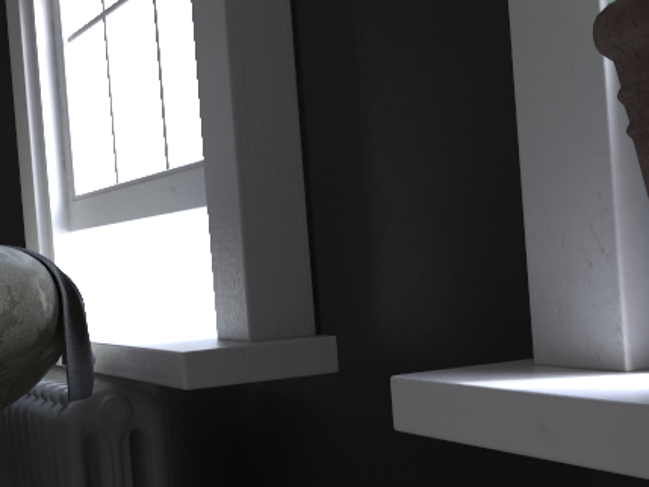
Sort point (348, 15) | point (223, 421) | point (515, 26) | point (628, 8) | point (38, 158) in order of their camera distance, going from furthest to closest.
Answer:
point (38, 158), point (223, 421), point (348, 15), point (515, 26), point (628, 8)

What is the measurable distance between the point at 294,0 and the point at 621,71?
1437 millimetres

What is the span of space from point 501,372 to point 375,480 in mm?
843

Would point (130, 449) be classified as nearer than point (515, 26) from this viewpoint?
No

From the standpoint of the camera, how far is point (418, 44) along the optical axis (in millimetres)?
2099

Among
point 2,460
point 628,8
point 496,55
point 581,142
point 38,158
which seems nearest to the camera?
point 628,8

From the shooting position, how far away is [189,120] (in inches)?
118

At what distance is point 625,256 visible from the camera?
4.77ft

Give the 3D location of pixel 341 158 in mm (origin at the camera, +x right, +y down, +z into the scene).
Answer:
(29, -151, 2378)

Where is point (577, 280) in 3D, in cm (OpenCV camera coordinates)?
(29, 4, 152)

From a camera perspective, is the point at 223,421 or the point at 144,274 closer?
the point at 223,421

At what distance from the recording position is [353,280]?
237cm

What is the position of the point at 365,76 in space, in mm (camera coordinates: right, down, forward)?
(69, -281, 2271)

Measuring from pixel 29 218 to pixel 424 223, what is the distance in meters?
2.20

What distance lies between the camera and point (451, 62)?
2012 millimetres

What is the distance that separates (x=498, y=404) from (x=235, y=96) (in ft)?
3.97

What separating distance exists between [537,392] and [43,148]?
9.38 feet

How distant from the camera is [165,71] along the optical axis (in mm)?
3133

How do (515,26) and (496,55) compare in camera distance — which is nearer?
(515,26)

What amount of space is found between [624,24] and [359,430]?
141 centimetres

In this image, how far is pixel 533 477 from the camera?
1.88 metres

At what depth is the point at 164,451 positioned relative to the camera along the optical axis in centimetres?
290

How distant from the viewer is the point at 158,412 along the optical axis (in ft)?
9.51
